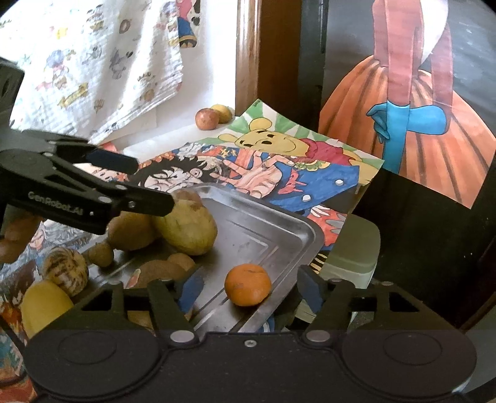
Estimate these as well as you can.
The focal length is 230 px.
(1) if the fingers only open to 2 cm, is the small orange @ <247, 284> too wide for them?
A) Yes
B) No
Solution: A)
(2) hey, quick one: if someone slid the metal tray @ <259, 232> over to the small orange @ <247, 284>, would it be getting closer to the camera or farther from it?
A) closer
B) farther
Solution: A)
